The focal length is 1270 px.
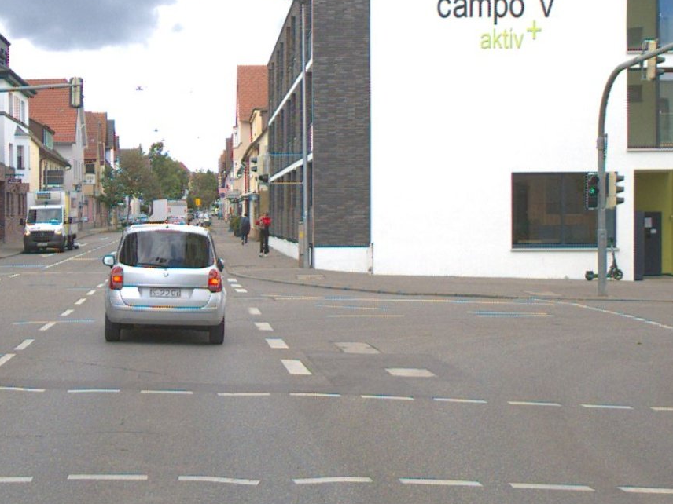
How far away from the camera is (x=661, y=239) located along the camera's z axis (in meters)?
43.5

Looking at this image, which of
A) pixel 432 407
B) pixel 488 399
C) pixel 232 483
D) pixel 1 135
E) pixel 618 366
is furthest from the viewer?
pixel 1 135

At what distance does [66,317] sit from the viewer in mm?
21561

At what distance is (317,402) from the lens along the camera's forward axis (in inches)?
453

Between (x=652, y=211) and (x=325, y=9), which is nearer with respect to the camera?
(x=325, y=9)

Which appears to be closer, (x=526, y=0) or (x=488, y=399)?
(x=488, y=399)

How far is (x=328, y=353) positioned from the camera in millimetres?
16398

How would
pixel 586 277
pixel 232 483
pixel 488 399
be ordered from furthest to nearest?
pixel 586 277, pixel 488 399, pixel 232 483

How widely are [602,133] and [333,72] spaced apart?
333 inches

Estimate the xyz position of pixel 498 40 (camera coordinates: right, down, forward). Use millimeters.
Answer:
(4989, -6256, 39818)

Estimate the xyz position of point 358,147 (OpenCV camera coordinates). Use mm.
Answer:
(683, -3077, 39661)

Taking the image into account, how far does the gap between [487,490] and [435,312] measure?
1632cm

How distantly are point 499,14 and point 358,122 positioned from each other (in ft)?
17.6

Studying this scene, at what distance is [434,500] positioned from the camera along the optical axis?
296 inches

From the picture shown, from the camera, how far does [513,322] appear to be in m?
22.3

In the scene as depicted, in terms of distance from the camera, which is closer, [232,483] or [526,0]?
[232,483]

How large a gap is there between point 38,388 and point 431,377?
4.40 metres

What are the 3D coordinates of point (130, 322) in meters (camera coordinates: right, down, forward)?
(-2.69, 0.88, 16.46)

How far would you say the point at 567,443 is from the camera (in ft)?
32.6

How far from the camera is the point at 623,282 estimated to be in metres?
37.1

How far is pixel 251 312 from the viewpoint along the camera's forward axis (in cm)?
2360

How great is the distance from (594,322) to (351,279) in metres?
13.9

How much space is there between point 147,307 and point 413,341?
4240mm
